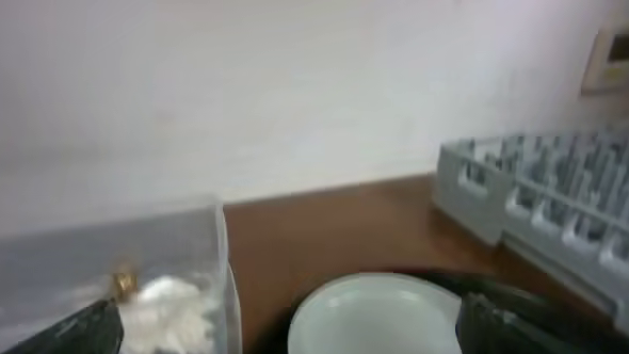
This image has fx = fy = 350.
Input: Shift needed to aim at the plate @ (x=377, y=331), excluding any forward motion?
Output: 0.085 meters to the right and 0.200 meters down should do it.
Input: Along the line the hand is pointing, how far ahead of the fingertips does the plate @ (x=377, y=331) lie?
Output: Looks like 0.175 meters.
